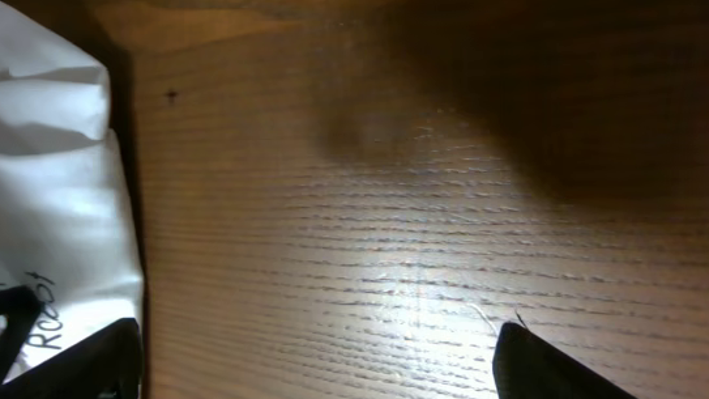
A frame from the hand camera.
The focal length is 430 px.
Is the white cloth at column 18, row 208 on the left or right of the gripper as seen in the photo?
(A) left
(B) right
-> (A)
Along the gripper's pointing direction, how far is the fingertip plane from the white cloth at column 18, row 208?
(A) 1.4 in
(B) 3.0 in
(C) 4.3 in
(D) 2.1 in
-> (B)
